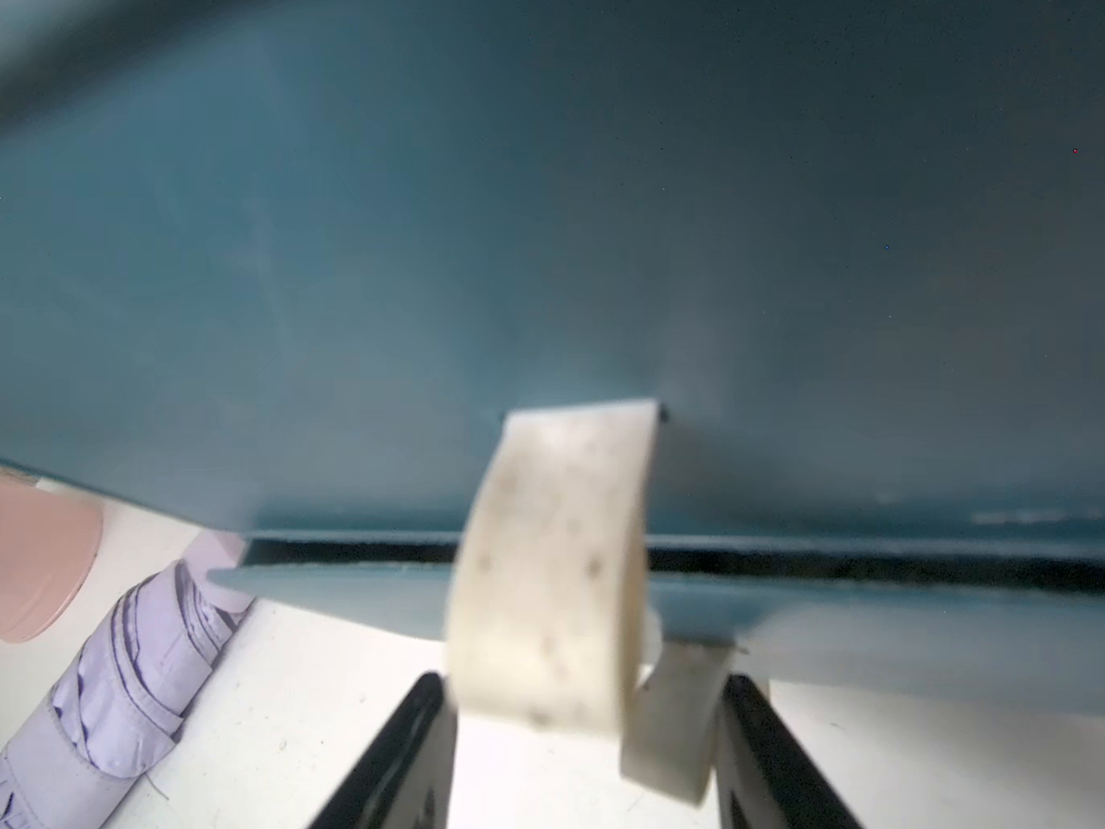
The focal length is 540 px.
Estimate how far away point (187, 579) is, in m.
0.283
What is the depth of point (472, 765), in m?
0.212
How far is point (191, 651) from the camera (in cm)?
27.2
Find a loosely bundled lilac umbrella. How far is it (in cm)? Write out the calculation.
Pixel: (102, 727)
Opposite edges: (68, 668), (171, 748)
Size in pixels = sqrt((171 - 68)^2 + (748 - 668)^2) = 130 px
Actual size: about 6.4 cm
Depth = focal length * actual size / size in pixels = 540 * 6.4 / 130 = 26.6 cm
